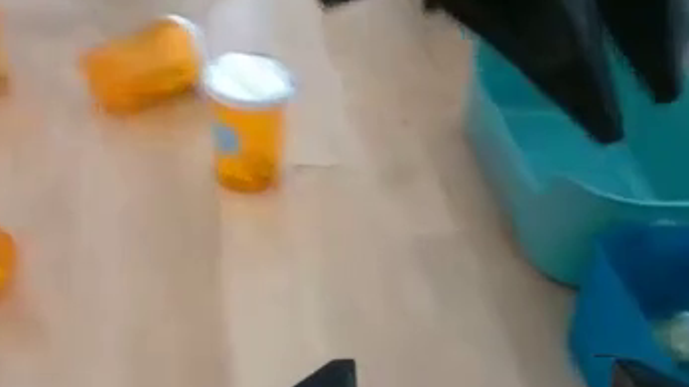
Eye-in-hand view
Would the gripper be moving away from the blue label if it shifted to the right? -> Yes.
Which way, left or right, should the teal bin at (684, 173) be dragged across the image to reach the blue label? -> Left.
